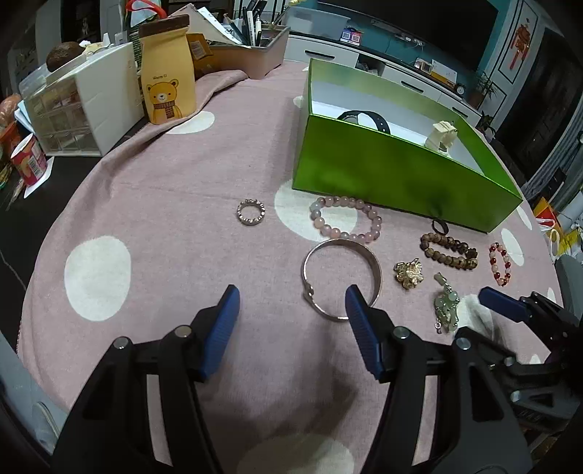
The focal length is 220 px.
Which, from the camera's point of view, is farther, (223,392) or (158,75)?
(158,75)

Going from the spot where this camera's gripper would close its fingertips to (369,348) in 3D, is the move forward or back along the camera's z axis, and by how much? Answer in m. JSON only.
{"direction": "back", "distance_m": 0.055}

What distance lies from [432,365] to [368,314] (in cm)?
3.8

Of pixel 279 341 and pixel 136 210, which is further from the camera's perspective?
pixel 136 210

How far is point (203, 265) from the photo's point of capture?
0.466 ft

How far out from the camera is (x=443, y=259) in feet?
0.572

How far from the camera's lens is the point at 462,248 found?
184 mm

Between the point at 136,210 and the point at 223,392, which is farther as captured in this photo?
the point at 136,210

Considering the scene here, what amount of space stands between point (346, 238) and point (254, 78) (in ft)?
1.159

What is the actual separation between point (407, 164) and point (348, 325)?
12.8 cm

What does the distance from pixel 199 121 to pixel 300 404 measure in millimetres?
293

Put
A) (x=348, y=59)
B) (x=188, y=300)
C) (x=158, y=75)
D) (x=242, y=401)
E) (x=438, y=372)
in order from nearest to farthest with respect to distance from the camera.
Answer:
1. (x=438, y=372)
2. (x=242, y=401)
3. (x=188, y=300)
4. (x=158, y=75)
5. (x=348, y=59)

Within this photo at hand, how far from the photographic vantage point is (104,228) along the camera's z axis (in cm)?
13.9

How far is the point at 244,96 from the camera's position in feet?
0.939

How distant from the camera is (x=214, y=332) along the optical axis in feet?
0.259

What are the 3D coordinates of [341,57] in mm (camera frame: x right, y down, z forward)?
(388, -1361, 1336)

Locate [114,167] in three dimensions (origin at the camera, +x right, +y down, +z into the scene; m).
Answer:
(-0.173, -0.062, 0.162)

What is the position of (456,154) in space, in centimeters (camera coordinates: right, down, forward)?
(28.1, -13.1, 29.0)

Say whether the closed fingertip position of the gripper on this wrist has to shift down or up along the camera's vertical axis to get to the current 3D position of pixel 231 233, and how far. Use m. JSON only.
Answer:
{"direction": "up", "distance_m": 0.033}

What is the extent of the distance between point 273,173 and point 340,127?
82 millimetres

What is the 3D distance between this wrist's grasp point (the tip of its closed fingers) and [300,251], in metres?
0.037

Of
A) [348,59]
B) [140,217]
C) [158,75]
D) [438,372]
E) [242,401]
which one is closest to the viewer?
[438,372]

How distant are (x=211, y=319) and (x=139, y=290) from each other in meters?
0.078

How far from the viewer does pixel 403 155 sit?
148mm

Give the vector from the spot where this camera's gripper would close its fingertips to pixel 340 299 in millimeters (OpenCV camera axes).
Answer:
(33, 12, 15)

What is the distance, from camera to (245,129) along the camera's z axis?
0.768 ft

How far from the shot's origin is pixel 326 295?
14.6 cm
